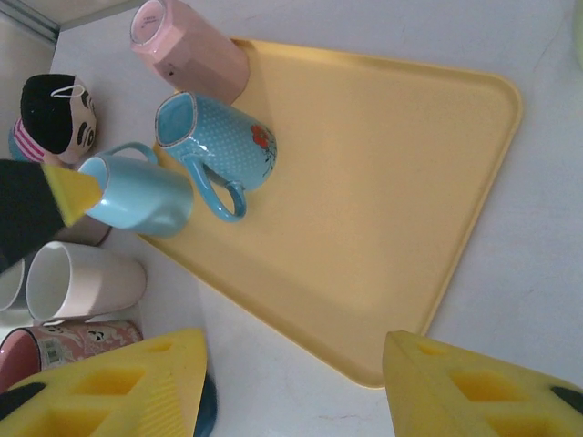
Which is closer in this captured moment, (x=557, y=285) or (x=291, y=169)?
(x=557, y=285)

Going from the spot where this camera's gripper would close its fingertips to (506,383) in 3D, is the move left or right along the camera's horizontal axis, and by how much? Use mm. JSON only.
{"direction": "right", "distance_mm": 39}

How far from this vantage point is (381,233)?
12.11 inches

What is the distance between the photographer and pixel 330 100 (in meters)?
0.36

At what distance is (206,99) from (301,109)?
0.10 metres

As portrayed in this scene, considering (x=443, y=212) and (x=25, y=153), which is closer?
(x=443, y=212)

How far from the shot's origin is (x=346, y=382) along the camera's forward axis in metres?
0.30

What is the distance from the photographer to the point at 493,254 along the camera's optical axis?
266 mm

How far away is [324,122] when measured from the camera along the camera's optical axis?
0.35 metres

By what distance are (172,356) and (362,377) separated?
254mm

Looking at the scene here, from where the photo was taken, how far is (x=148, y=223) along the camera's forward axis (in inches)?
15.12

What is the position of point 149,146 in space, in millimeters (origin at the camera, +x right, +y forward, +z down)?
(-189, 483, -98)

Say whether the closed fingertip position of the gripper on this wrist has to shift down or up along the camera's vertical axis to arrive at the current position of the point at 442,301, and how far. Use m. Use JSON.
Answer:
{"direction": "down", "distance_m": 0.031}

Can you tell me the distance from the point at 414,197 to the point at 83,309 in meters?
0.34

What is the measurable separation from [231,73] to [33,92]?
0.930 feet

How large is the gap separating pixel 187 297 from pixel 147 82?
0.32 meters

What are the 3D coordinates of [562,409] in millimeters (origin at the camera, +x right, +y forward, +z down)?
(44, 57, 31)

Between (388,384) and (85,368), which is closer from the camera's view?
(85,368)

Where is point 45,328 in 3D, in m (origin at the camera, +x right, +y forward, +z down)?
(-0.241, 0.349, 0.108)

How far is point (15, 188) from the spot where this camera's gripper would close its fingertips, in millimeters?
173

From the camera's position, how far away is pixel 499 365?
7.1 centimetres

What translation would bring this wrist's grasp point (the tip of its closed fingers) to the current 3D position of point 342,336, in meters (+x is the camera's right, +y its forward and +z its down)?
(0.044, 0.214, 0.068)

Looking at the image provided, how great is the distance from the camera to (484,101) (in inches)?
11.22

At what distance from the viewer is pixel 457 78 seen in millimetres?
296

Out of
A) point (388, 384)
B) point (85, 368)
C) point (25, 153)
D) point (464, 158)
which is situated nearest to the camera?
point (85, 368)

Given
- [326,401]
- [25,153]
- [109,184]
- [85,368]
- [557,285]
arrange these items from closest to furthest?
[85,368] < [557,285] < [326,401] < [109,184] < [25,153]

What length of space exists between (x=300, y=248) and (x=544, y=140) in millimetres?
214
